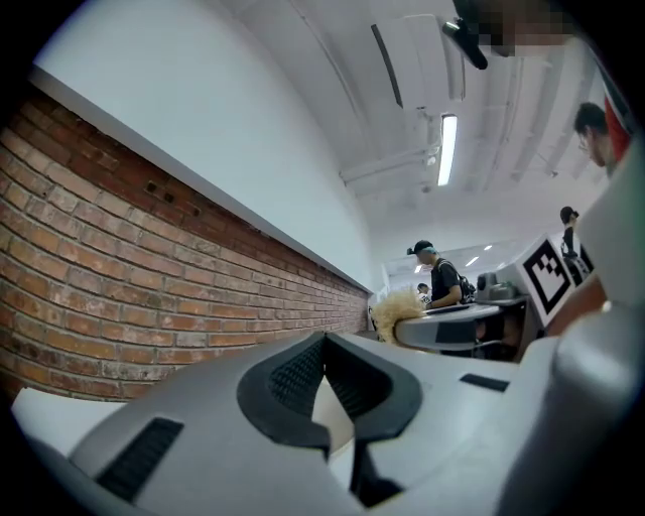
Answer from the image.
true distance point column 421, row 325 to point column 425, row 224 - 3.75 metres
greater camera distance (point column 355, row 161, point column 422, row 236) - point column 422, row 236
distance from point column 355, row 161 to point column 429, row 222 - 2.22 metres
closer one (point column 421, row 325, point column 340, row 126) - point column 421, row 325
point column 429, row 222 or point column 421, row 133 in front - point column 421, row 133
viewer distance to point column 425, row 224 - 3.03 metres
